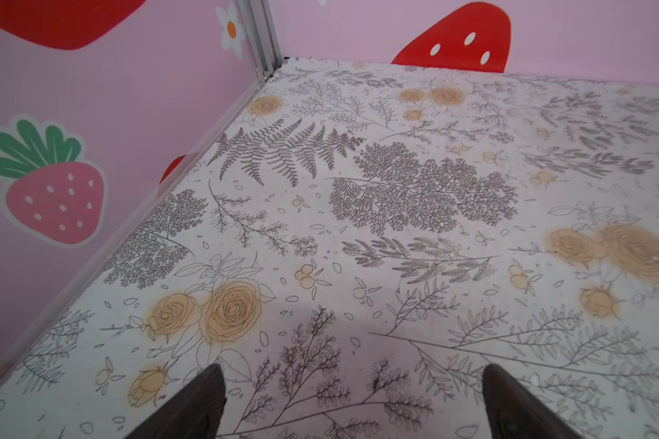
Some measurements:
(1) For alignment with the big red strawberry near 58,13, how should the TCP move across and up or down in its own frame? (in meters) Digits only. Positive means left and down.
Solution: (0.245, -0.137)
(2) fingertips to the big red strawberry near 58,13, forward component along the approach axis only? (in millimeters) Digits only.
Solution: 212
